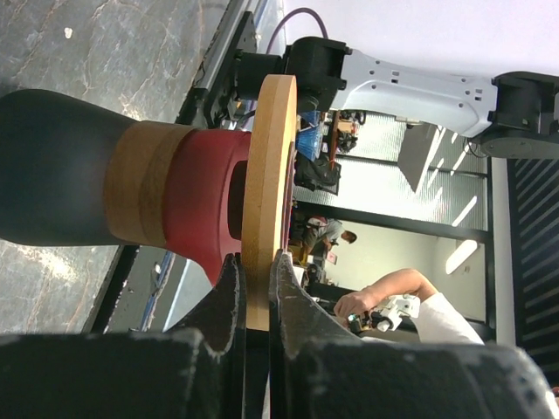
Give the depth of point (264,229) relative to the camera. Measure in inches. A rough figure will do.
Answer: 5 in
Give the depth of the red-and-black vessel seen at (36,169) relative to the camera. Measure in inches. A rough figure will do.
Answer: 7 in
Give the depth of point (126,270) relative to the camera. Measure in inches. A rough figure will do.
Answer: 14 in
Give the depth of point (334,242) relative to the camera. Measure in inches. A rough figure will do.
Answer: 197 in
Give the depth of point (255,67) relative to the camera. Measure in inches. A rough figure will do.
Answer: 20 in
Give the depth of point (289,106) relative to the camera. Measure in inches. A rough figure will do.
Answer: 6 in
